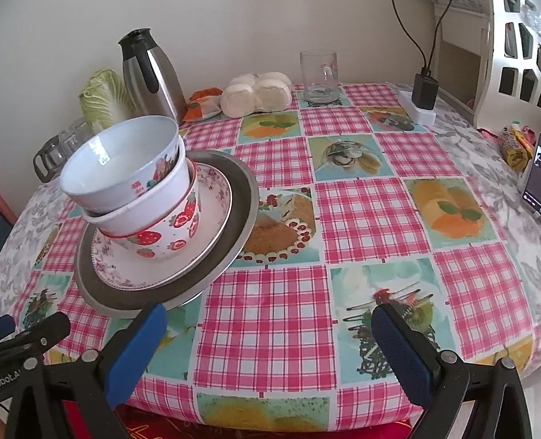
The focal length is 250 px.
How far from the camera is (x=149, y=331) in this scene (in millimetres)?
83

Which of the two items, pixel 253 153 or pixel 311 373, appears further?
pixel 253 153

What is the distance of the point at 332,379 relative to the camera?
16.5cm

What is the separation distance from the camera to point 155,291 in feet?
0.61

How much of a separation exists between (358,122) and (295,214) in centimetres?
25.4

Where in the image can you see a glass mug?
(319, 76)

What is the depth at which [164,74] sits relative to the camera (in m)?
0.45

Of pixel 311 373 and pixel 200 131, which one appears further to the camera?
pixel 200 131

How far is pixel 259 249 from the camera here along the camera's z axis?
10.56 inches

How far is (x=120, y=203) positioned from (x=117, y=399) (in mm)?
137

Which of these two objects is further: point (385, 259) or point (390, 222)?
point (390, 222)

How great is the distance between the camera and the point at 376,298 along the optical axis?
0.21 metres

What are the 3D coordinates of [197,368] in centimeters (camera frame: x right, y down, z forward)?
(-6.6, 13.4, 18.4)

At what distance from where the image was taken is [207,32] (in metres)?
0.51

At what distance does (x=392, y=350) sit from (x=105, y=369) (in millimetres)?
104

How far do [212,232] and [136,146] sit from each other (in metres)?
0.12

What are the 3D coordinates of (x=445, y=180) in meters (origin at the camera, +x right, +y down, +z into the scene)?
(0.259, -0.062, 0.294)

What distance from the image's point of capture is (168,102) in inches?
19.61
